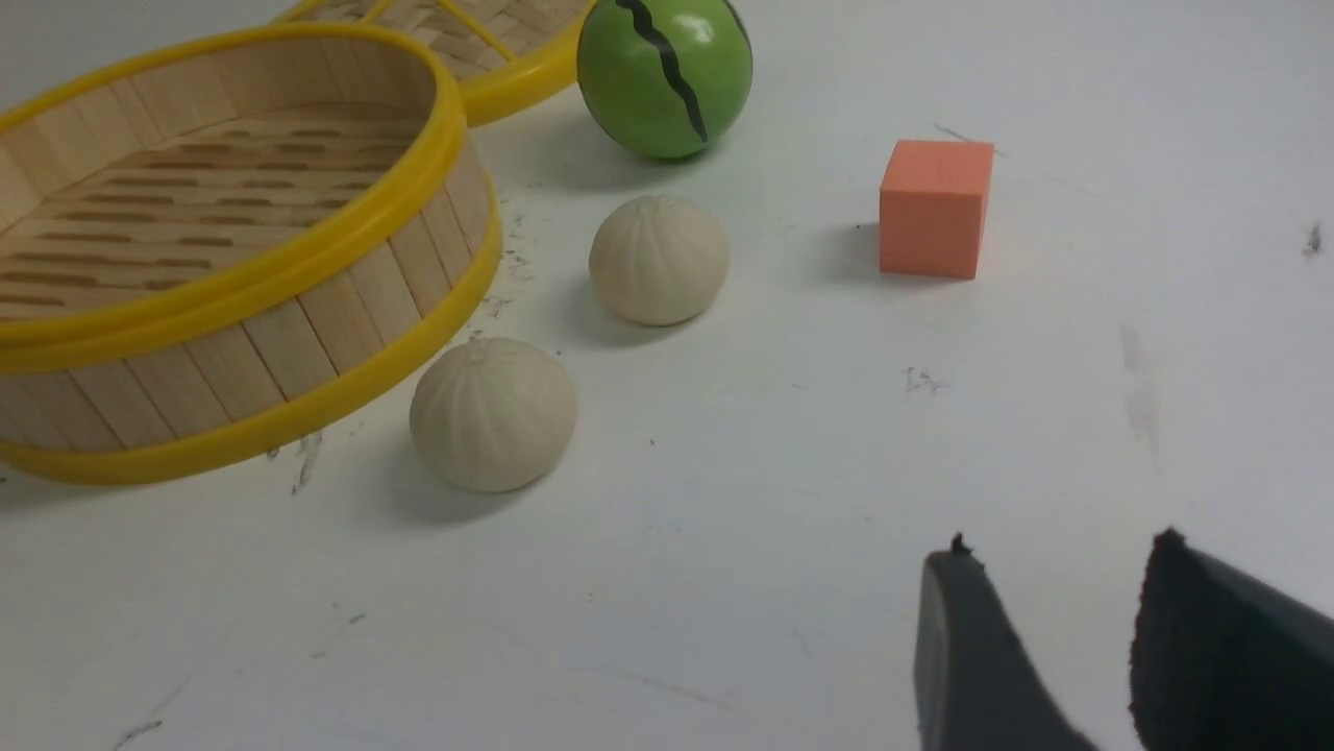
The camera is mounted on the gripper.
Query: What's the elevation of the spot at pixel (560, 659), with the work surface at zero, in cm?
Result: It's 0.0 cm up.
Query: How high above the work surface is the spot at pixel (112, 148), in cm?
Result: It's 4.6 cm up.
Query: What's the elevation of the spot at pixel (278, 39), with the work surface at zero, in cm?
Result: Its height is 6.8 cm.
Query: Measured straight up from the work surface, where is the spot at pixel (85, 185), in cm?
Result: It's 3.8 cm up.
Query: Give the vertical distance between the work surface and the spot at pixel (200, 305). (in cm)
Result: Its height is 6.3 cm.
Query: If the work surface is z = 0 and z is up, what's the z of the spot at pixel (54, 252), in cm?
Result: Its height is 3.5 cm.
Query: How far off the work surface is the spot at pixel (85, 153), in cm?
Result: Its height is 4.9 cm.
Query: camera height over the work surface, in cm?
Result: The camera is at 21.3 cm.
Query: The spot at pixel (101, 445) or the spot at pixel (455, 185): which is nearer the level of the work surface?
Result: It's the spot at pixel (101, 445).
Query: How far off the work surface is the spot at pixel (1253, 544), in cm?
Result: Its height is 0.0 cm.
